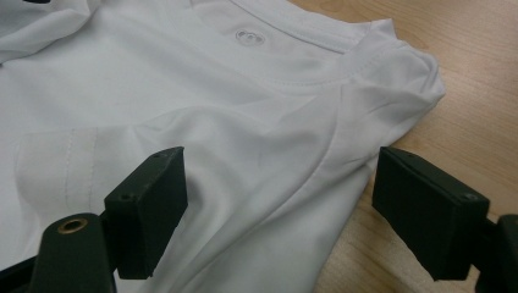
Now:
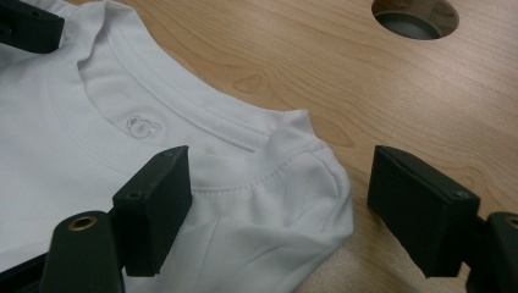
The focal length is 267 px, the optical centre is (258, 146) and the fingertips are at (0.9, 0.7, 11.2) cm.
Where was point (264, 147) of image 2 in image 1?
[355, 48]
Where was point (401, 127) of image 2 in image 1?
[468, 35]
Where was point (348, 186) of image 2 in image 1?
[436, 64]
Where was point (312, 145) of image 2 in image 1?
[397, 43]
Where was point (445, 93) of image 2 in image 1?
[504, 9]
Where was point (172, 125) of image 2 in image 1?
[274, 36]
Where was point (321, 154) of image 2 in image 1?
[407, 48]
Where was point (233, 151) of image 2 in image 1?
[329, 53]
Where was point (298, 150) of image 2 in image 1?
[387, 46]
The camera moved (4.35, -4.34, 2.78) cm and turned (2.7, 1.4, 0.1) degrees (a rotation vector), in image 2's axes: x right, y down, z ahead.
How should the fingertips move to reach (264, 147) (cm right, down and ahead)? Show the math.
In image 1: (355, 48)
Lens distortion: small
With the camera's turn undone = (355, 48) rotated by (-2.7, -1.4, -0.1) degrees = (346, 63)
Disparity in y = 63 − 147 = -84 px
Pixels from centre = 63 − 146 = -83 px
Depth = (focal length × move down − pixels from centre × move ahead) ÷ disparity = (267 × (-4.34) − (-83) × 2.78) ÷ (-84) = (-1158.78 − (-230.74)) ÷ (-84) = -928.04 ÷ (-84) = 11.0 cm
Right of the camera = (x − centre x) × depth ÷ focal length = (264 − 258) × 11.0 ÷ 267 = 0.2 cm
Down from the camera = (y − centre y) × depth ÷ focal length = (147 − 146) × 11.0 ÷ 267 = 0.0 cm
From the fingertips = (right, down, depth) − fingertips = (0.2, 0.0, 11.0) − (0.9, 0.7, 11.2) = (-0.7, -0.7, -0.2) cm
If I closed now, would that point be between the fingertips? yes
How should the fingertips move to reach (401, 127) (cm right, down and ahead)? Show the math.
In image 1: (468, 35)
Lens distortion: small
With the camera's turn undone = (468, 35) rotated by (-2.7, -1.4, -0.1) degrees = (454, 51)
Disparity in y = 51 − 127 = -76 px
Pixels from centre = 51 − 146 = -95 px
Depth = (focal length × move down − pixels from centre × move ahead) ÷ disparity = (267 × (-4.34) − (-95) × 2.78) ÷ (-76) = (-1158.78 − (-264.1)) ÷ (-76) = -894.68 ÷ (-76) = 11.8 cm
Right of the camera = (x − centre x) × depth ÷ focal length = (401 − 258) × 11.8 ÷ 267 = 6.3 cm
Down from the camera = (y − centre y) × depth ÷ focal length = (127 − 146) × 11.8 ÷ 267 = -0.8 cm
From the fingertips = (right, down, depth) − fingertips = (6.3, -0.8, 11.8) − (0.9, 0.7, 11.2) = (5.4, -1.5, 0.6) cm
If I closed now, would that point be between the fingertips? no
